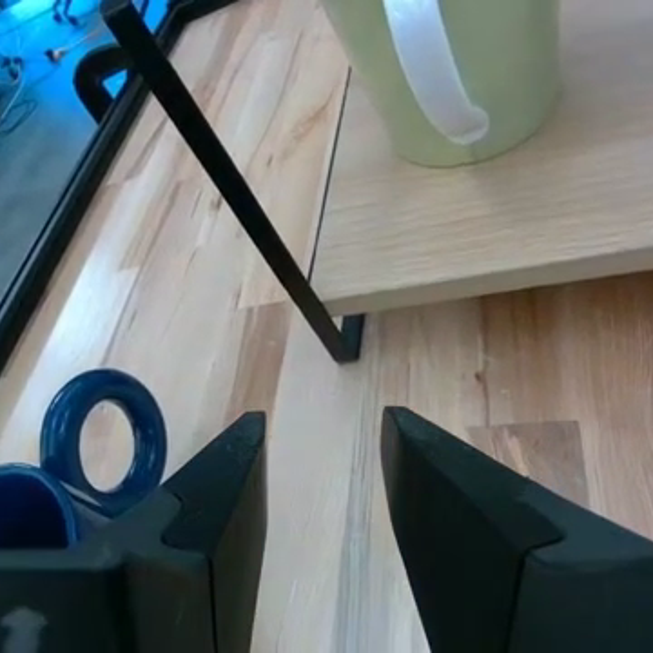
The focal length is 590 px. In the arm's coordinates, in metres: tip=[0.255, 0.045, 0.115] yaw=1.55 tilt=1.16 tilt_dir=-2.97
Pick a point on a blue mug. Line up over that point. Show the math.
Blue mug: at (26, 517)
Spot straight below the gripper: (461, 636)
Gap right in the image ≈ -0.137 m
Gap up in the image ≈ 0.040 m
Image right, in the arm's axes = (cos(yaw), sin(yaw)) = (cos(1.55), sin(1.55)) = (0.021, 1.000)
Image up, in the arm's axes = (-sin(yaw), cos(yaw)) = (-1.000, 0.021)
Move = gap right × image right + gap up × image up = -0.137 × (0.021, 1.000) + 0.040 × (-1.000, 0.021) = (-0.043, -0.136) m
New position = tip + move = (0.255, 0.045) + (-0.043, -0.136) = (0.212, -0.091) m
Distance to move = √((-0.043)² + (-0.136)²) = 0.143 m
Lined up before moving (within 0.02 m)? 0.143 ≥ 0.02, so no
